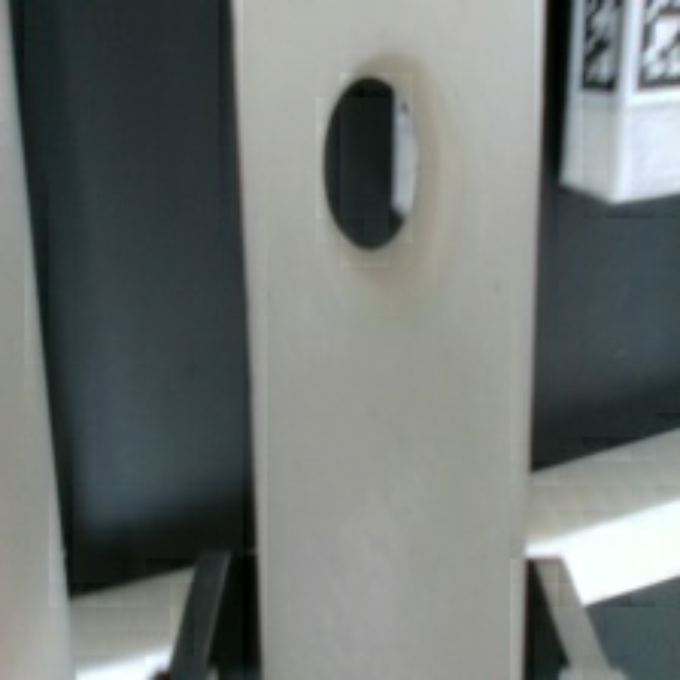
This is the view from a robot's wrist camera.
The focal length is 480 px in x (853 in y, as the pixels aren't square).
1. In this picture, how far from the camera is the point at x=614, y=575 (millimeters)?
roughly 195mm
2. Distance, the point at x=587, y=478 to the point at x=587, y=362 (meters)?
roughly 0.028m
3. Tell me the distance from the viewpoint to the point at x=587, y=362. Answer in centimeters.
roughly 20.8cm
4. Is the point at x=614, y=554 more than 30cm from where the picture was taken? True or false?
false
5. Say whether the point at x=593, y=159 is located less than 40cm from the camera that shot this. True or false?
true
